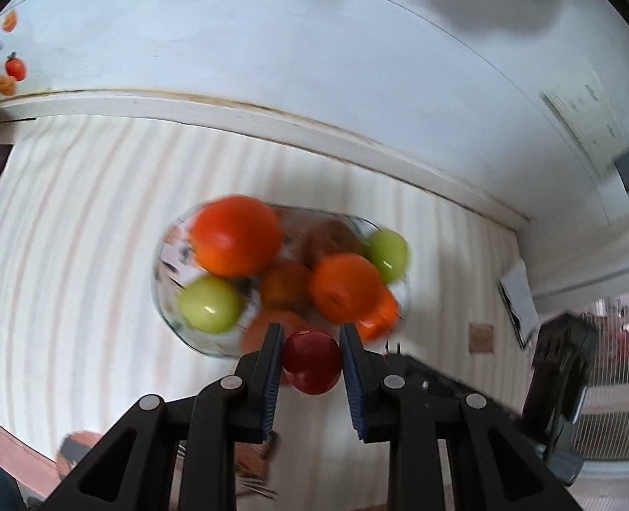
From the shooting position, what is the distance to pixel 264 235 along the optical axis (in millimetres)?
230

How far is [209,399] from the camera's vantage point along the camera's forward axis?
0.067 m

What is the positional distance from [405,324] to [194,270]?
26.3 cm

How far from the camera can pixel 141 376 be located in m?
0.218

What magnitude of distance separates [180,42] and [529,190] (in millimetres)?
578

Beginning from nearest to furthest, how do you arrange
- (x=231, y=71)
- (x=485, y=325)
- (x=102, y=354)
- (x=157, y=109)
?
(x=102, y=354)
(x=231, y=71)
(x=157, y=109)
(x=485, y=325)

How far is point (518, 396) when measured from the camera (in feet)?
1.244

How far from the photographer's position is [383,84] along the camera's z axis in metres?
0.256

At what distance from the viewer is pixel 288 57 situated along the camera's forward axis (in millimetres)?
234

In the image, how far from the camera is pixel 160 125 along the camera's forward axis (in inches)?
11.82

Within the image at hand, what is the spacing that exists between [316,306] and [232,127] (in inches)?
10.18

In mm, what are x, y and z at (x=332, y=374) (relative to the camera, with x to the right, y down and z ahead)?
(8, 52, 111)

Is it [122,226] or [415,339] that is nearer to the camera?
[122,226]

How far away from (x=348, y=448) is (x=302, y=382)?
0.236m

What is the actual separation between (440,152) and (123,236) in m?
0.427

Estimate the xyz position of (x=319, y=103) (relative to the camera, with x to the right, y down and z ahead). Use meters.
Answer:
(0.007, -0.186, 0.297)

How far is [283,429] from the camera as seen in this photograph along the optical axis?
0.818 ft

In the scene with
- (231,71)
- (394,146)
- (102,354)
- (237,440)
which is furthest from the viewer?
(394,146)

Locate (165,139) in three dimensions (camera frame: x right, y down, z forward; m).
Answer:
(-0.195, -0.153, 0.297)

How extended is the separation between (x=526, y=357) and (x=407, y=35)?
596 mm

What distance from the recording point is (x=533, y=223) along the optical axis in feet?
1.520

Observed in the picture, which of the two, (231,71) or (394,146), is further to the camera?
(394,146)

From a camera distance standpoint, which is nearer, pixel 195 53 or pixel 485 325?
pixel 195 53
